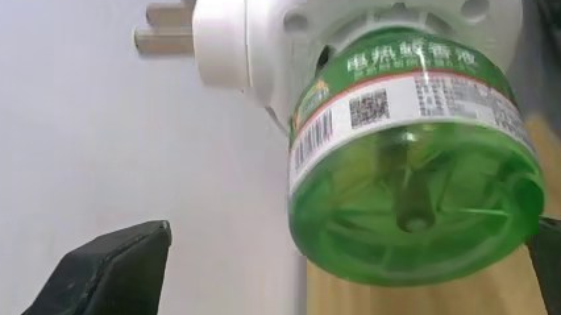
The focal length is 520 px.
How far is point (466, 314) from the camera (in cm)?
41.5
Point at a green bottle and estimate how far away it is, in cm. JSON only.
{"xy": [416, 179], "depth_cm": 8.4}
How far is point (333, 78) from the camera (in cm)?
9.0
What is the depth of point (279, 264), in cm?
51.7
